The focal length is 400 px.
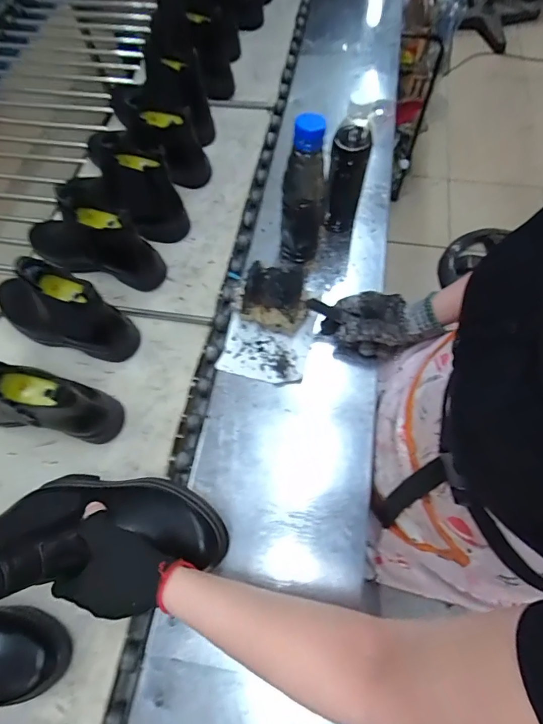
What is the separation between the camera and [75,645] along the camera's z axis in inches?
18.52

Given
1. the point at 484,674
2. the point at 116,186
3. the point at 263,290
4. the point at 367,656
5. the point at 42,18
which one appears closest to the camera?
the point at 484,674

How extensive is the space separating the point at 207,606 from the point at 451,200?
1872mm

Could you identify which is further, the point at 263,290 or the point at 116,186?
the point at 116,186

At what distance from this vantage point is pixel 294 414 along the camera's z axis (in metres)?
0.56

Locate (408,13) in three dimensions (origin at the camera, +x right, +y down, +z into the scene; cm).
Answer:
(39.8, -101.2, 115.1)

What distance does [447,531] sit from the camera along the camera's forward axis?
38.4 cm

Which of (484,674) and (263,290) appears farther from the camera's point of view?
(263,290)

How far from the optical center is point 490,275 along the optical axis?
305 millimetres

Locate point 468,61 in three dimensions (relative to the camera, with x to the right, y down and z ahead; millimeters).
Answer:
(924, -1412, 1862)

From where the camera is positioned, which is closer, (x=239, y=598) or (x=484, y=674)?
(x=484, y=674)

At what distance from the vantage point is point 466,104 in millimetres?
1765

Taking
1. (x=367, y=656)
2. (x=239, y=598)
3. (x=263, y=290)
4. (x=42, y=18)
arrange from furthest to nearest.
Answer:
(x=42, y=18)
(x=263, y=290)
(x=239, y=598)
(x=367, y=656)

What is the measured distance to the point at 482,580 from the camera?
38.5cm

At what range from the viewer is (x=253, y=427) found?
0.55 m

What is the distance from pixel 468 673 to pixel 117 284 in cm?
67.4

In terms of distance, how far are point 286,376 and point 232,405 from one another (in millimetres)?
88

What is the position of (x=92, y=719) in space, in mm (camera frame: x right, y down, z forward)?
(-197, 393, 435)

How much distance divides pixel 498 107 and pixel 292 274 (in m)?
1.84

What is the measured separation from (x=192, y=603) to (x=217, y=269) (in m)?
0.52

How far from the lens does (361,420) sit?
55.8cm

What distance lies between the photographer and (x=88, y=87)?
0.92 metres

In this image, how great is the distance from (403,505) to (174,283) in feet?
1.62
